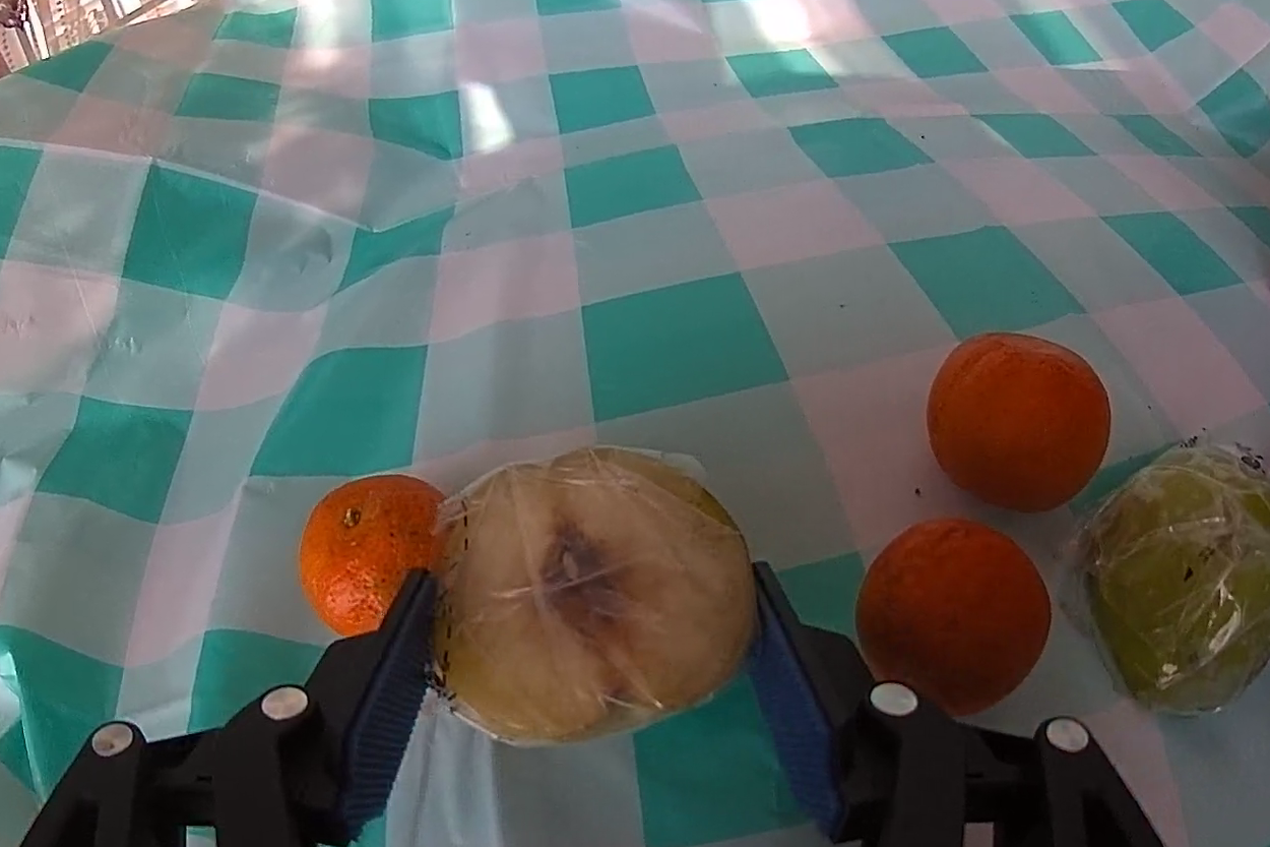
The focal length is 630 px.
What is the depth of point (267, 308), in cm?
25.9
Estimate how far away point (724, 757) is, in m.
0.110
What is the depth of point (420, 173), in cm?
32.0
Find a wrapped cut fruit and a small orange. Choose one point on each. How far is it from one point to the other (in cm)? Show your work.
Wrapped cut fruit: pixel (595, 606), depth ≈ 10.6 cm
Small orange: pixel (361, 549), depth ≈ 12.5 cm
Offset across the image ≈ 5.0 cm
Depth offset = 12.5 - 10.6 = 1.9 cm
Total distance = √(offset across the image² + depth offset²) = √(5.0² + 1.9²) = 5.3 cm
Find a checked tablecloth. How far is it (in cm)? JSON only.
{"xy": [696, 325], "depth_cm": 19.6}
